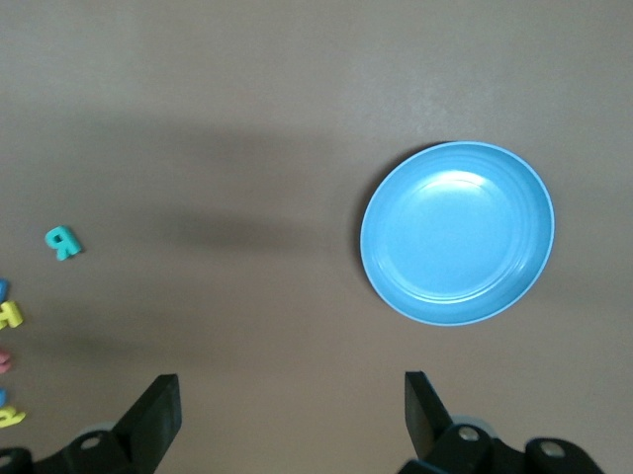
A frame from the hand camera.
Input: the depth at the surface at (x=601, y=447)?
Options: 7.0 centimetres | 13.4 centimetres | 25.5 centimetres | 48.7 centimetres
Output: 48.7 centimetres
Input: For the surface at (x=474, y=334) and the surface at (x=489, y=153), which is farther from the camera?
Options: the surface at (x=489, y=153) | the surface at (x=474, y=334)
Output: the surface at (x=474, y=334)
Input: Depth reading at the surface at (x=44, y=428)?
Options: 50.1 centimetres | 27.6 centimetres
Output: 50.1 centimetres
